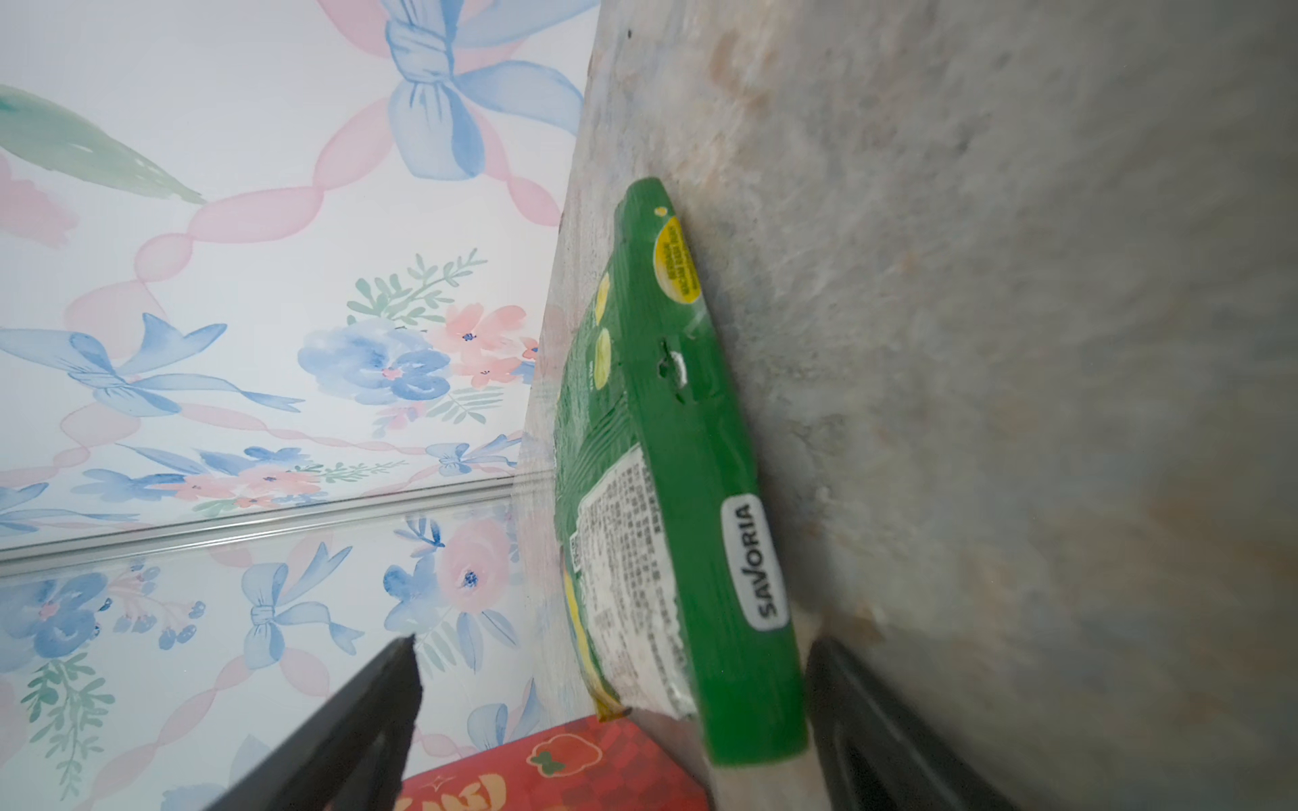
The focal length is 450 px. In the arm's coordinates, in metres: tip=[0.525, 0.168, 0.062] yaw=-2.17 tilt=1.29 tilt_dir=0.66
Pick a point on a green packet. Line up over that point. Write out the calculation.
Green packet: at (673, 581)
Going straight down, the gripper lands at: (657, 654)
Error right in the picture ≈ 0.001 m
Error up in the picture ≈ 0.015 m
Picture right, in the arm's axes = (cos(yaw), sin(yaw)) = (cos(-2.17), sin(-2.17)) = (-0.564, -0.826)
Picture up, in the arm's axes = (-sin(yaw), cos(yaw)) = (0.826, -0.564)
Move = error right · picture right + error up · picture up = 0.001 · (-0.564, -0.826) + 0.015 · (0.826, -0.564) = (0.012, -0.009) m
New position = tip + move = (0.525, 0.168) + (0.012, -0.009) = (0.537, 0.159) m
Length of the move = √(0.012² + (-0.009)²) = 0.015 m
Lined up to begin with (within 0.02 m)? 0.015 < 0.02, so yes
